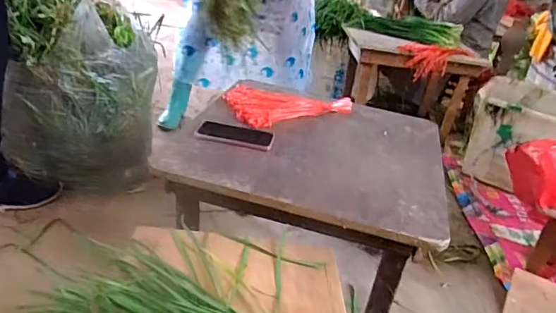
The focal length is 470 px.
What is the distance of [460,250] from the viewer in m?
1.45

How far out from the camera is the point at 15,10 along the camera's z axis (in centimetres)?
131.0

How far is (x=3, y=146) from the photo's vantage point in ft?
4.71

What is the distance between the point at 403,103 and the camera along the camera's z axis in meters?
2.41

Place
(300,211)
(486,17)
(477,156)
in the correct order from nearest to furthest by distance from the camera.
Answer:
(300,211)
(477,156)
(486,17)

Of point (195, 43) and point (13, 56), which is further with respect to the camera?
point (195, 43)

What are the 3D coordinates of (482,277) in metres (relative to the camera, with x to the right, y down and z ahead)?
(0.596, 0.353, 1.373)

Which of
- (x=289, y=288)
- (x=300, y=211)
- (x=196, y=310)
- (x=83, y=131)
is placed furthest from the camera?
(x=83, y=131)

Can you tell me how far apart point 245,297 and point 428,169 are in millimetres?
543

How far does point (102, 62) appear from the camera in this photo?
1349 millimetres

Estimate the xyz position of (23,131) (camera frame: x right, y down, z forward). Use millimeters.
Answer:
(-785, -77, 1452)

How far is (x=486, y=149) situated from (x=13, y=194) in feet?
5.40

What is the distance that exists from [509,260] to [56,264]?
51.40 inches

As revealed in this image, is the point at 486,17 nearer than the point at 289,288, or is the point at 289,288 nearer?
the point at 289,288

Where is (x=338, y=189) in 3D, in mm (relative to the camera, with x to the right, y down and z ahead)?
(115, 64, 894)

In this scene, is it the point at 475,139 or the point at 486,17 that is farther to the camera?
the point at 486,17

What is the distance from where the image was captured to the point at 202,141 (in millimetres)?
1009

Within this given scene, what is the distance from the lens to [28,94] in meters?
1.36

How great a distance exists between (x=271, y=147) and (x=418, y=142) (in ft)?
1.25

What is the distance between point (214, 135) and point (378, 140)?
39.0 centimetres

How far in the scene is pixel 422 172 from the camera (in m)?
1.02

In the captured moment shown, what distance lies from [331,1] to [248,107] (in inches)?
61.88

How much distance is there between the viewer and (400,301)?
1.25 m
